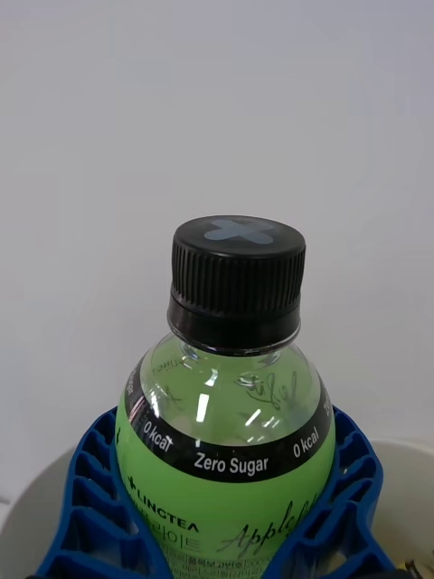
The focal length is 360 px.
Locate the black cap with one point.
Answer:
[238,271]

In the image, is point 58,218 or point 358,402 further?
point 58,218

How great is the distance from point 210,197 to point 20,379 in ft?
1.099

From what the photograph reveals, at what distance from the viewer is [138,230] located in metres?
0.360

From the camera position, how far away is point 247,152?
32.0 cm

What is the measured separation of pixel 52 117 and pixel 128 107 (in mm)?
80

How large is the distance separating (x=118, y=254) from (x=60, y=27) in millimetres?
214

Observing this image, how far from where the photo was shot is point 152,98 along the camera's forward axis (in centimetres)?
32.3

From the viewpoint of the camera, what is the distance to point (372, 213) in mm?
300

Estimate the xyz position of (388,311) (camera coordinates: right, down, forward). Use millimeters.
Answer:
(145, 18, 296)

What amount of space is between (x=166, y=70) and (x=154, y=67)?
1.2 cm

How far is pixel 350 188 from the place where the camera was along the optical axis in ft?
0.996

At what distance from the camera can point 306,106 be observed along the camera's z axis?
11.84 inches

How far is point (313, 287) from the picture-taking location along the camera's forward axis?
1.036ft

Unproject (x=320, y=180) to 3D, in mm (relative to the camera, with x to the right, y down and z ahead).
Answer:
(92, -96, 310)

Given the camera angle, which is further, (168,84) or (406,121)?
(168,84)

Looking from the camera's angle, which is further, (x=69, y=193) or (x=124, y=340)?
(x=124, y=340)

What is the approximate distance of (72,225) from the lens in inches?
14.66
